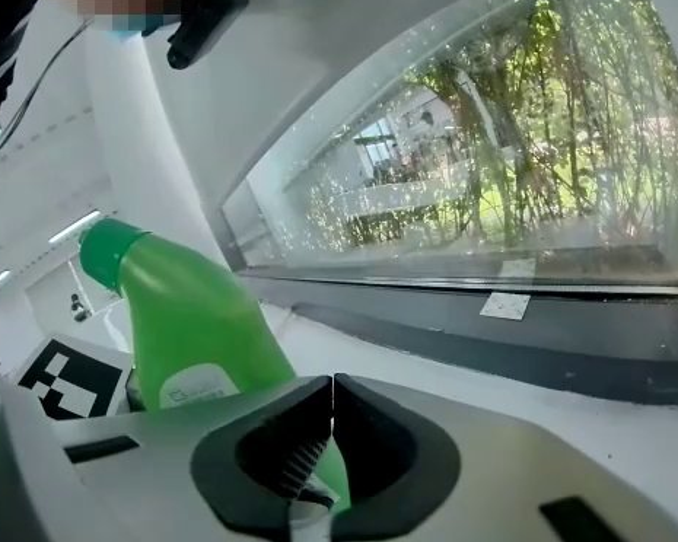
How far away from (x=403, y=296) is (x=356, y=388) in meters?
0.226

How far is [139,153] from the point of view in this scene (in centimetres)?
44.3

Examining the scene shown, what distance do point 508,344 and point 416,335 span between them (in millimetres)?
99

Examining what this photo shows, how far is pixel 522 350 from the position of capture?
145 millimetres

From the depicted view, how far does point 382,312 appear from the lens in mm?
288

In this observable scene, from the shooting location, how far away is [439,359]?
221 millimetres

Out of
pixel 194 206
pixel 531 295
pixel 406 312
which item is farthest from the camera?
pixel 194 206

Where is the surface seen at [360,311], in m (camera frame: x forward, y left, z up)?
(0.316, -0.032, -0.058)

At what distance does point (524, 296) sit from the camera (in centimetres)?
18.3

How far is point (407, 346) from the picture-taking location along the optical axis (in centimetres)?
25.4

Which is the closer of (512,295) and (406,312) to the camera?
(512,295)

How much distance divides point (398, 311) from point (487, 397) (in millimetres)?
140

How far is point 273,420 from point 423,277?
0.289 meters

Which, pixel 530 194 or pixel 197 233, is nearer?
pixel 530 194

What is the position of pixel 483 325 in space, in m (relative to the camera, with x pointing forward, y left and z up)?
(0.183, -0.134, -0.051)

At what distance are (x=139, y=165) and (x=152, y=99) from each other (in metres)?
0.220

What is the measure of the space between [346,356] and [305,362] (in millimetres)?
74

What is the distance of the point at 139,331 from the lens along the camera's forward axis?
2.88 inches

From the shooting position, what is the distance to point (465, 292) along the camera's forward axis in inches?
9.36

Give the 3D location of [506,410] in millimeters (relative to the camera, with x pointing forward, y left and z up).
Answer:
(139, -137, -114)

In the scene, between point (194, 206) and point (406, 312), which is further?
point (194, 206)

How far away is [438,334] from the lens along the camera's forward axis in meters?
0.210

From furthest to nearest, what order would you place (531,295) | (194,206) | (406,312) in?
(194,206), (406,312), (531,295)
